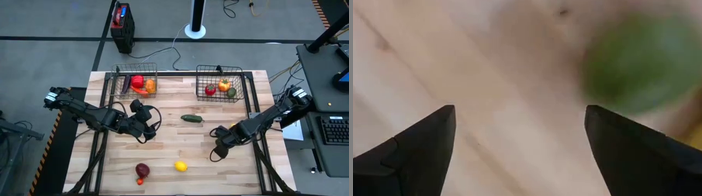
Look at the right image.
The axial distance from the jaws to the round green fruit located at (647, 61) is 42 mm.
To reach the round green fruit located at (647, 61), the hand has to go right.
